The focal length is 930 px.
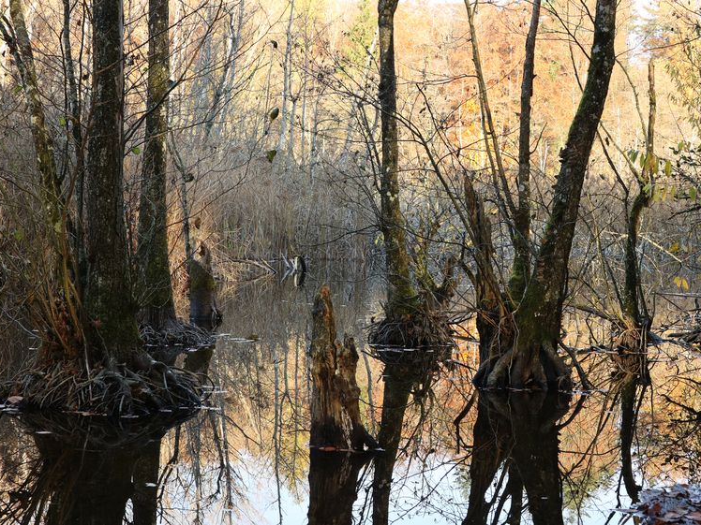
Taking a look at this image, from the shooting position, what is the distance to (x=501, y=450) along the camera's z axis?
6261mm

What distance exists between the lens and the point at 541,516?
4.85 metres

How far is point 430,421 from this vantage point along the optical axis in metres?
7.30

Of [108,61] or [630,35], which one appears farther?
[630,35]

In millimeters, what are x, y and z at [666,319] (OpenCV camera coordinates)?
(5071, 917, 14813)

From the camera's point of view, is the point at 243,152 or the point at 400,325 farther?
the point at 243,152

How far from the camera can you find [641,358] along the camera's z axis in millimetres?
10701

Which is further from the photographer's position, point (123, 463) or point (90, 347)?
point (90, 347)

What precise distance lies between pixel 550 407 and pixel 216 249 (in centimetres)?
1315

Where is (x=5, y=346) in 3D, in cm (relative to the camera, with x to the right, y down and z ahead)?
(-393, 96, 1066)

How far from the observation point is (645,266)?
2000 cm

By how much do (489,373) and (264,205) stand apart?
13.6 metres

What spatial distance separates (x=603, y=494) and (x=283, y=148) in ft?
90.8

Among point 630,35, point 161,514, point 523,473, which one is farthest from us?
point 630,35

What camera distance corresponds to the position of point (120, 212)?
24.0 feet

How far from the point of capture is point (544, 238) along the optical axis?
8.26m

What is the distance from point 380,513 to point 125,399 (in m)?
2.78

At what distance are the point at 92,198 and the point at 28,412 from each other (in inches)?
66.0

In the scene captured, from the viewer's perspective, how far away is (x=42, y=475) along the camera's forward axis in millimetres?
5269

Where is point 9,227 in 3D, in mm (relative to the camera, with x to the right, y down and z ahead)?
(-5022, -511, 13792)

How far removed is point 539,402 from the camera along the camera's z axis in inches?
310

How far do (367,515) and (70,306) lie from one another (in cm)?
332

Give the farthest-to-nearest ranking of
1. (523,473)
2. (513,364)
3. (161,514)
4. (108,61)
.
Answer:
(513,364), (108,61), (523,473), (161,514)
